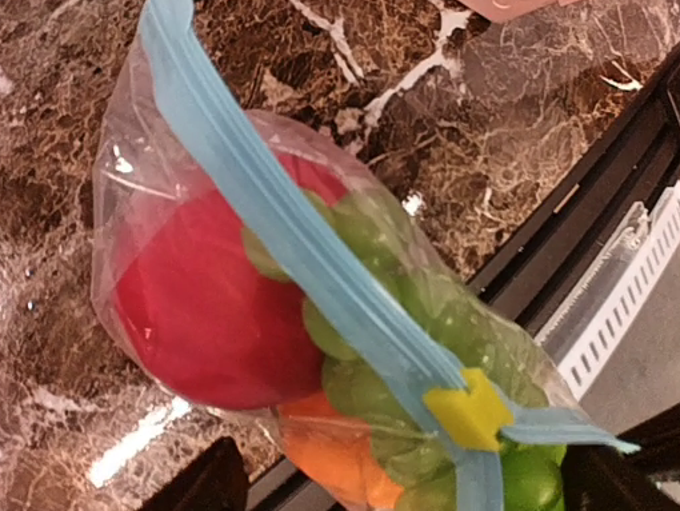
1. How much further along its pointing direction must the tool tip go to reach the level of the red fruit near 212,327?
0.008 m.
2. Tell me the gap between the fingertips and the light blue zipper.
0.084 m.
3. Do we move right or left to line up with the red fruit near 212,327?
Left.
